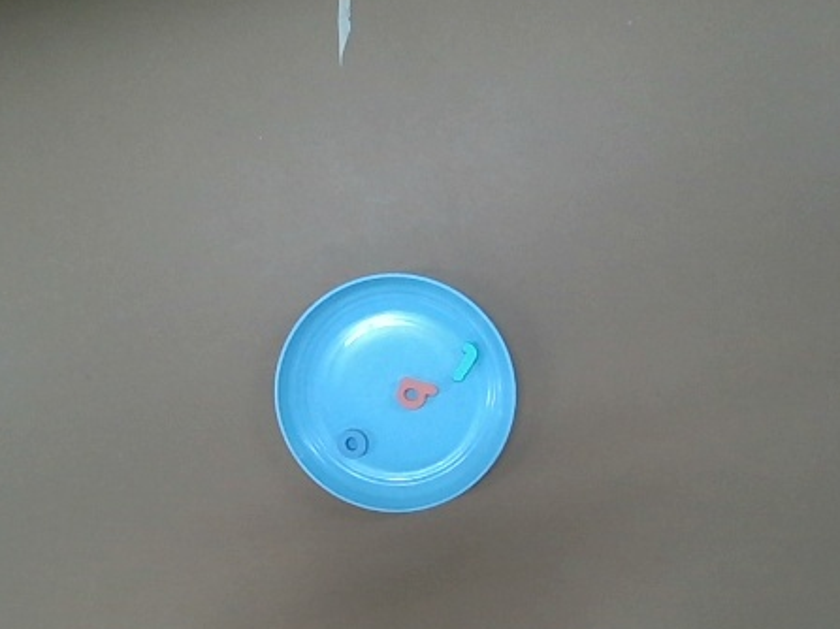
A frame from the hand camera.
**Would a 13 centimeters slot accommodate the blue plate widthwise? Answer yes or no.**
no

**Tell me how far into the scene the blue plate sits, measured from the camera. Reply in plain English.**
The camera depth at the blue plate is 61 centimeters.

